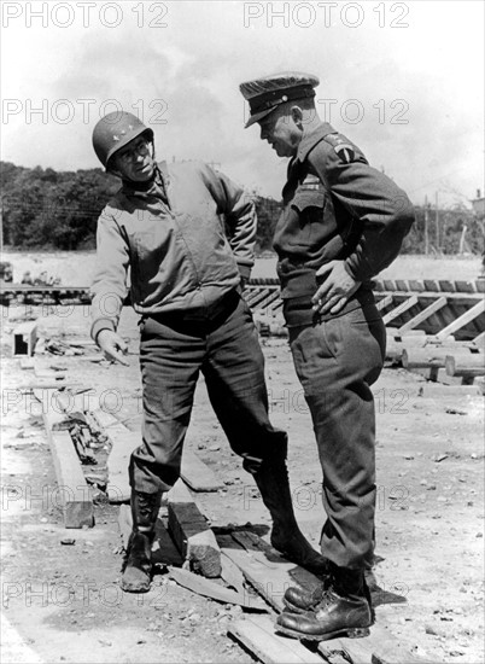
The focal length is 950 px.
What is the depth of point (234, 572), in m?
4.822
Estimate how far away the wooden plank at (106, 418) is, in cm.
921.1
